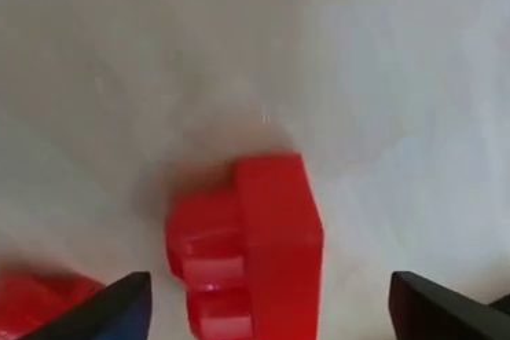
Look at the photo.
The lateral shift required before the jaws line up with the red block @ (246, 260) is 0.3 inches left.
